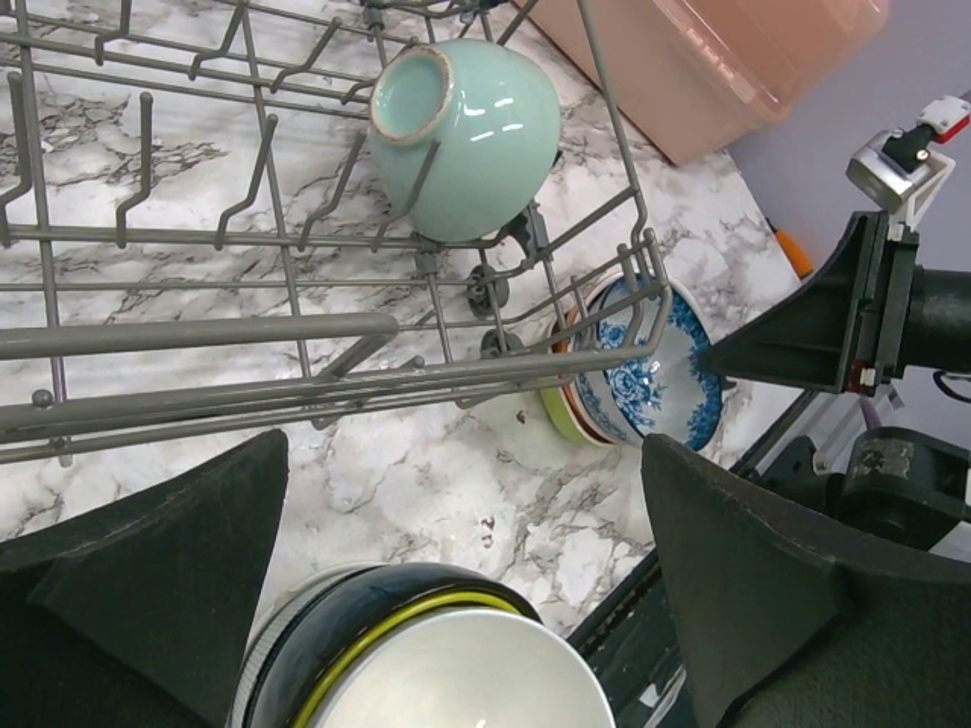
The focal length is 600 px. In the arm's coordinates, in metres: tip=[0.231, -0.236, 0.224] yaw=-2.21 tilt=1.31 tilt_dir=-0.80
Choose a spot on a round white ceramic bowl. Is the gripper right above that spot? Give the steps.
Round white ceramic bowl: at (471, 668)
Where the gripper would land: (274, 535)
Gap right in the picture ≈ 0.047 m
Gap up in the picture ≈ -0.058 m
Picture right, in the arm's axes = (cos(yaw), sin(yaw)) = (cos(-2.21), sin(-2.21)) = (-0.597, -0.803)
Picture up, in the arm's axes = (-sin(yaw), cos(yaw)) = (0.803, -0.597)
Move = gap right × picture right + gap up × picture up = 0.047 × (-0.597, -0.803) + (-0.058) × (0.803, -0.597) = (-0.075, -0.003) m
New position = tip + move = (0.231, -0.236) + (-0.075, -0.003) = (0.156, -0.239) m
Length of the move = √((-0.075)² + (-0.003)²) = 0.075 m
Lined up (within 0.02 m)? 0.075 ≥ 0.02, so no
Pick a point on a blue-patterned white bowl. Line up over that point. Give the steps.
Blue-patterned white bowl: at (656, 395)
Where the gripper would land: (274, 535)
Gap right in the picture ≈ 0.211 m
Gap up in the picture ≈ 0.093 m
Picture right, in the arm's axes = (cos(yaw), sin(yaw)) = (cos(-2.21), sin(-2.21)) = (-0.597, -0.803)
Picture up, in the arm's axes = (-sin(yaw), cos(yaw)) = (0.803, -0.597)
Move = gap right × picture right + gap up × picture up = 0.211 × (-0.597, -0.803) + 0.093 × (0.803, -0.597) = (-0.051, -0.225) m
New position = tip + move = (0.231, -0.236) + (-0.051, -0.225) = (0.180, -0.461) m
Length of the move = √((-0.051)² + (-0.225)²) = 0.231 m
Lined up before moving (within 0.02 m)? 0.231 ≥ 0.02, so no
